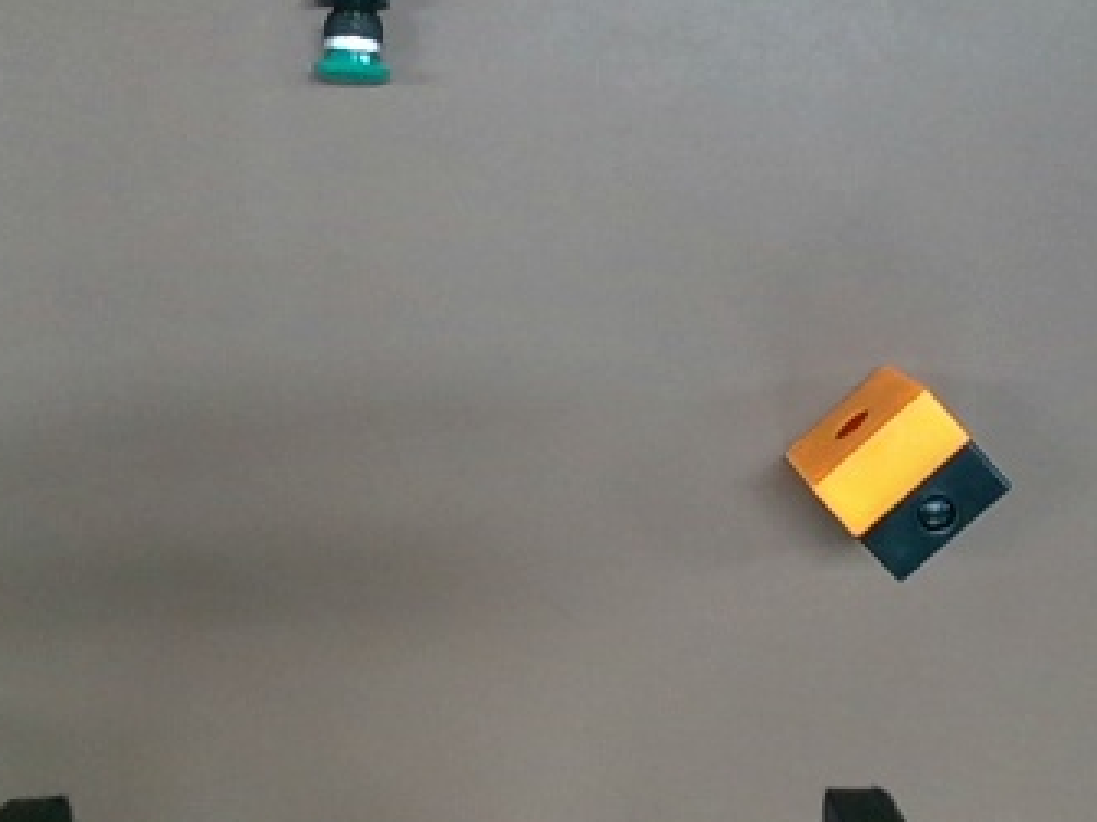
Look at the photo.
In reality, the orange block is 7.2 centimetres wide.
The orange block appears at a camera distance of 59.6 centimetres.
